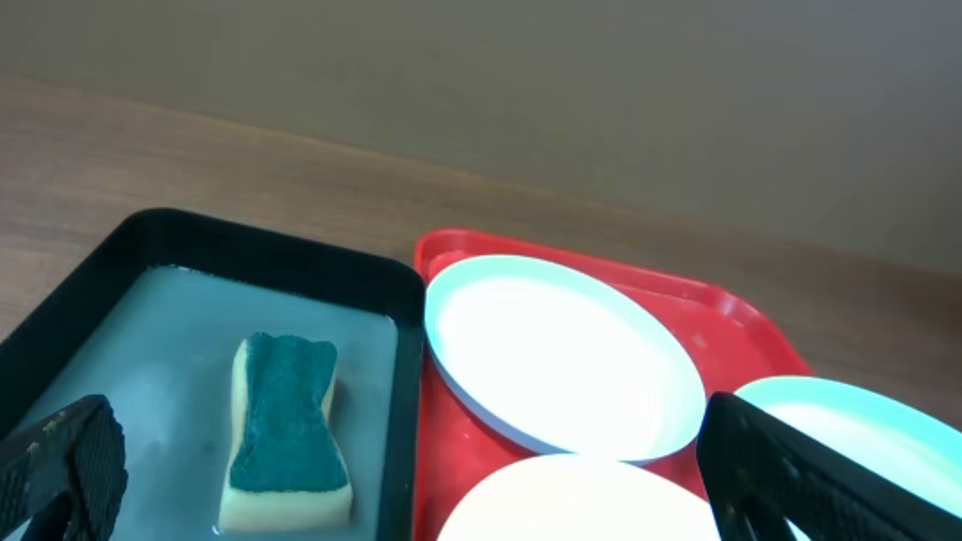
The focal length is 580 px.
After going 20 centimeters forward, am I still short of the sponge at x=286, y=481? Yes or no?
no
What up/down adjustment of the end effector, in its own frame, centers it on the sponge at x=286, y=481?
down 12.6 centimeters
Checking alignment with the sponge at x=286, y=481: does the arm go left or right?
left
